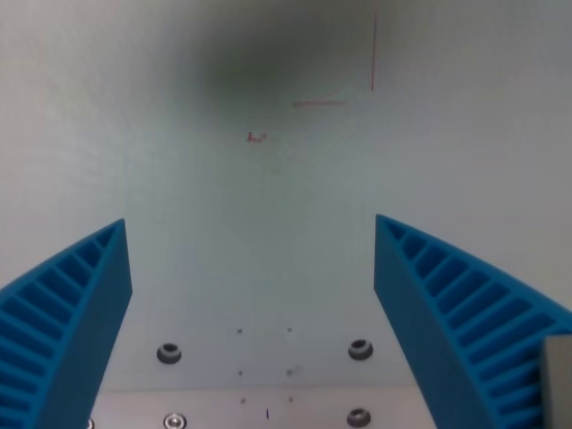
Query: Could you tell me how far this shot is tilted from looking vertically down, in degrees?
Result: 23
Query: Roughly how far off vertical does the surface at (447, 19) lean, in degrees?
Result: 90
